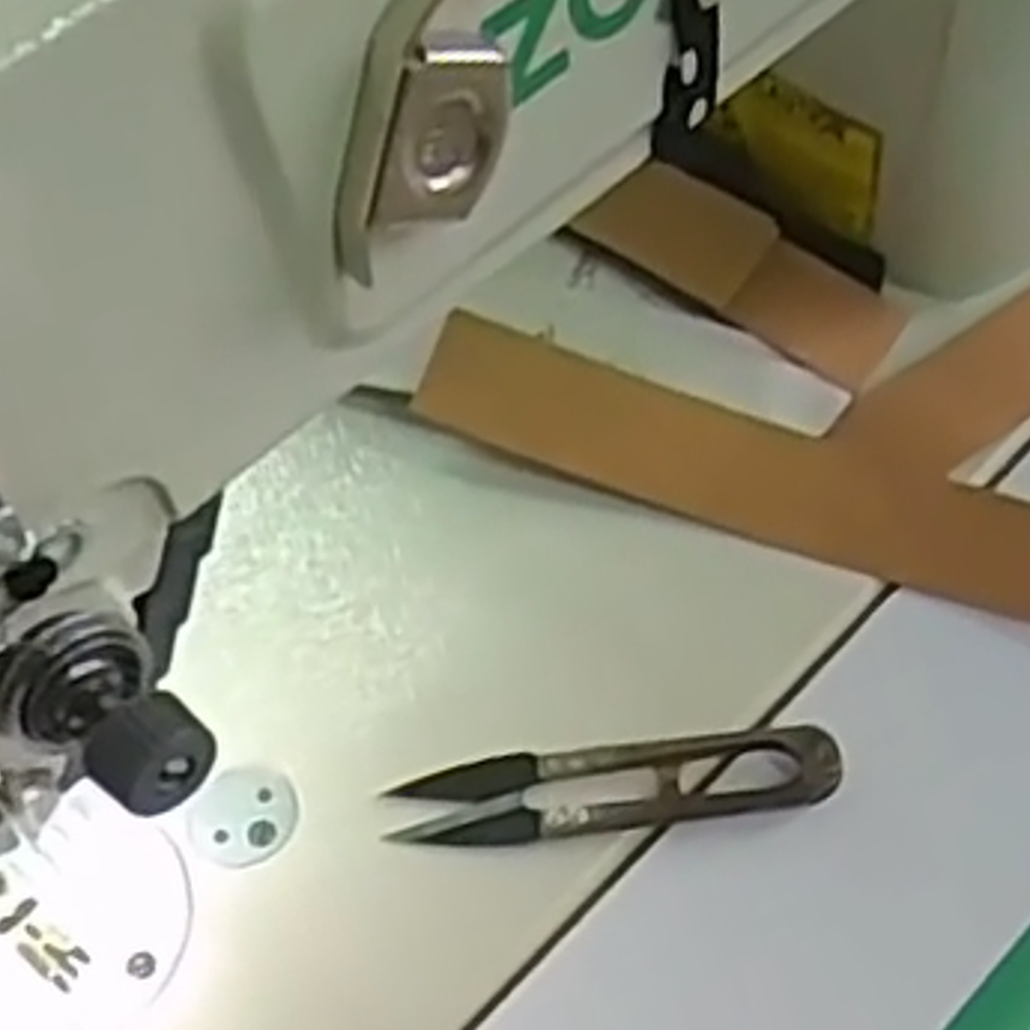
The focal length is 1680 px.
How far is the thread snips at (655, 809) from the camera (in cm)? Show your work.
Edge pixels: (390, 833), (842, 778)
Real size ~ 10.3 cm
Apparent size = sqrt((842 - 390)**2 + (833 - 778)**2) = 455 px
Distance from the camera = focal length * real size / apparent size = 1680 * 10.3 / 455 = 38.0 cm
